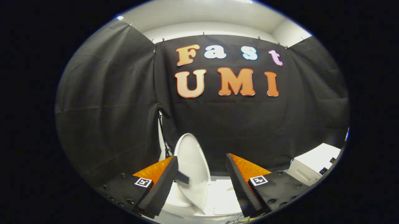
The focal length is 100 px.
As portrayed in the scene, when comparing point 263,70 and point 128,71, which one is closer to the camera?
point 128,71

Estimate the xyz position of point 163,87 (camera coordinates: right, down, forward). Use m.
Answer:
(-0.420, -0.355, 0.998)

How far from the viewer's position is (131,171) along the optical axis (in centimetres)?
65.2

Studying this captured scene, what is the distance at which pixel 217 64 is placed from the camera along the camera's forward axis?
89.8 cm

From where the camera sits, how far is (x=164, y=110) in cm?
106.0

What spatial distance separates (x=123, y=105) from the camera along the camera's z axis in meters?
0.656

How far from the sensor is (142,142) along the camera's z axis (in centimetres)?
84.9

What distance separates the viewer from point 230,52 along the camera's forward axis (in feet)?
2.797

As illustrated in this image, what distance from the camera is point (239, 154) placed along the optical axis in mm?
1047

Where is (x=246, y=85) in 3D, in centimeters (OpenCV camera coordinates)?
(41.9, -35.0, 90.0)

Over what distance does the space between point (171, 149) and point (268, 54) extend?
5.882 feet

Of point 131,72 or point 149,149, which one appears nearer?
point 131,72

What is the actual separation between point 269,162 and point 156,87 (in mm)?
1768

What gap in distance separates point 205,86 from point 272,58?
36.27 inches

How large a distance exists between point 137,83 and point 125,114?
0.343 m

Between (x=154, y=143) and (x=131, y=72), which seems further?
(x=154, y=143)

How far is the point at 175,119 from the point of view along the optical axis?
3.619 ft
